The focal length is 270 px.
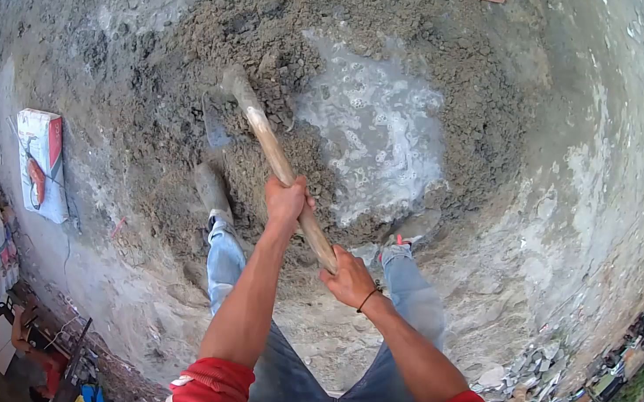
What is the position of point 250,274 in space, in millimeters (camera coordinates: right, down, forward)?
(-109, 114, 398)

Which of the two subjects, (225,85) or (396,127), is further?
(396,127)

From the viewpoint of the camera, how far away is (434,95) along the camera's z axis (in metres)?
0.76

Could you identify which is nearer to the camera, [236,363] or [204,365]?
[204,365]

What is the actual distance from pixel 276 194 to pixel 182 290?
1034mm

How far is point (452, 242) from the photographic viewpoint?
1.08 m

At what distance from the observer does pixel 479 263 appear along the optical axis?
1.21 m

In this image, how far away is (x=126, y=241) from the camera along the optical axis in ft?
3.44

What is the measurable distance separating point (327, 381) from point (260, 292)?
1450 millimetres

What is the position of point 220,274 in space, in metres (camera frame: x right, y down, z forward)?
(-0.278, 0.205, 0.687)

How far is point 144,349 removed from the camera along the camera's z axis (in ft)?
4.12

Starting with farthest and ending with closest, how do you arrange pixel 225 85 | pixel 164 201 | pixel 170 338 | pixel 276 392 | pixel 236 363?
1. pixel 170 338
2. pixel 164 201
3. pixel 225 85
4. pixel 276 392
5. pixel 236 363

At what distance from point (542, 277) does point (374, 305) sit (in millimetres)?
1712

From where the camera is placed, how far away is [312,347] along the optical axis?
1.38m

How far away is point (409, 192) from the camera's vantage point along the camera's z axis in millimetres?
894

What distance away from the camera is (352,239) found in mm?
1001

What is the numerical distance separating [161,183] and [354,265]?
2.876ft

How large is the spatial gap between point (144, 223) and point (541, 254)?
216.4 centimetres

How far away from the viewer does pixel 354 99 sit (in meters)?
0.76

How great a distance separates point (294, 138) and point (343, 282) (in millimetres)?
466

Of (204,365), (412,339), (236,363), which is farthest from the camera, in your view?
(412,339)

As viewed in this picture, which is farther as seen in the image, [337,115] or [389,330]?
[337,115]

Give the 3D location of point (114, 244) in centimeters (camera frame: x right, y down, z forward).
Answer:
(-108.7, 24.9, 110.3)
